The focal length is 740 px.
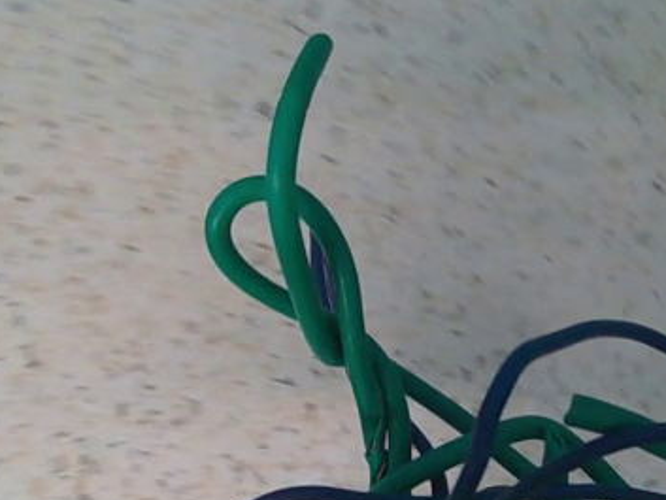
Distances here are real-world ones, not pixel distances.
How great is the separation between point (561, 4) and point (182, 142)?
101 millimetres

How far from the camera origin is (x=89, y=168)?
198mm

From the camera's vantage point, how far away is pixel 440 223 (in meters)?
0.181

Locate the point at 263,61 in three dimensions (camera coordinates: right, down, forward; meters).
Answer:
(-0.017, -0.047, 0.194)

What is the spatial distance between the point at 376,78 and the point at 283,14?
0.096ft

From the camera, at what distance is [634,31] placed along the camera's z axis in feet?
0.585

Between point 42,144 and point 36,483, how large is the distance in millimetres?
87

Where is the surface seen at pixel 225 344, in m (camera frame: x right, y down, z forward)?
(-0.026, 0.024, 0.186)

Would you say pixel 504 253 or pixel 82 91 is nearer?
pixel 504 253

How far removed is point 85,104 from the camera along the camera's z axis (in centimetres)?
20.0

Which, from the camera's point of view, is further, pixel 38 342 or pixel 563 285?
pixel 38 342

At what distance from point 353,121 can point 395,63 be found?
0.018 meters

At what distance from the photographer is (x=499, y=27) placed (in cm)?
18.4

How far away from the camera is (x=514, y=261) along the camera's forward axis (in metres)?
0.176

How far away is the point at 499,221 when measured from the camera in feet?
0.585

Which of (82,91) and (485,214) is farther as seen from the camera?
(82,91)

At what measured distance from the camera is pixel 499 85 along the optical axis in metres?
0.183

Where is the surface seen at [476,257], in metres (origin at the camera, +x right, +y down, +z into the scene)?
(0.035, 0.002, 0.178)

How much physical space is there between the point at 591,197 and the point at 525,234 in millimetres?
18

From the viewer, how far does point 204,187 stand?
0.192m

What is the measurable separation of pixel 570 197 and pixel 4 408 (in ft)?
0.497
